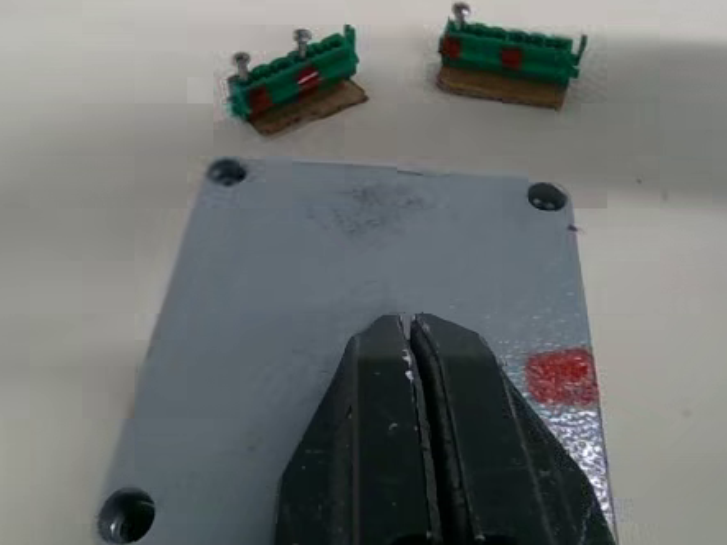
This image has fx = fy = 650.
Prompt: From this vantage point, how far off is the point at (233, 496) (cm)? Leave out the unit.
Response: 8.8

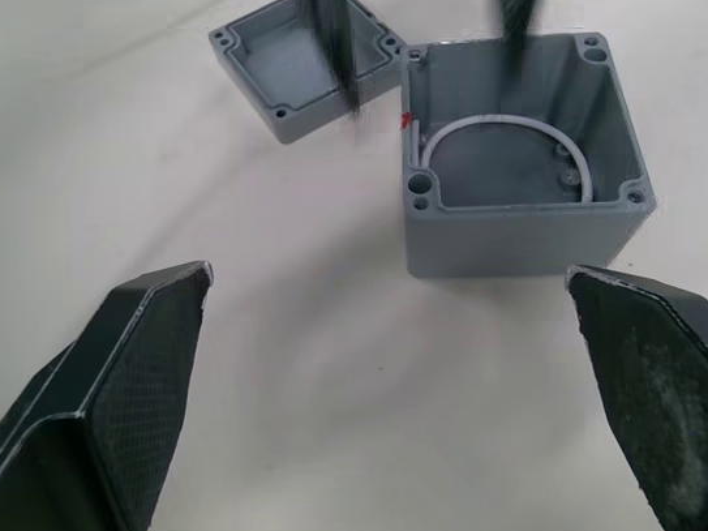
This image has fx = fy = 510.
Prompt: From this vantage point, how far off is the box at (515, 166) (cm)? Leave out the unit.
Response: 19.4

